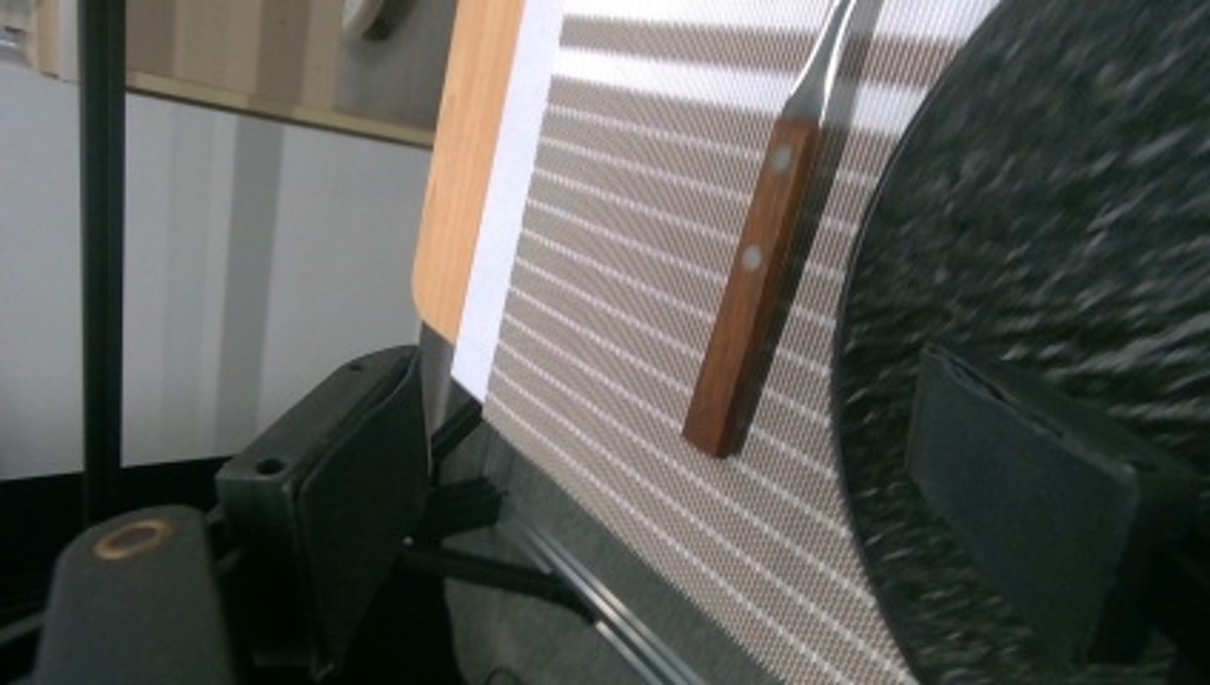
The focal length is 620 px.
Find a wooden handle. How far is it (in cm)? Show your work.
Location: (723, 392)
Edge pixels: (708, 451), (806, 119)
Span in pixels = √((806 - 708)² + (451 - 119)²) = 346 px
Physical span ≈ 9.7 cm
Depth = focal length × physical span / span in pixels = 620 × 9.7 / 346 = 17.4 cm
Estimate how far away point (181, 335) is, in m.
1.101
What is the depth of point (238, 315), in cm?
114.2
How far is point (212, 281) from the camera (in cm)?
110.0
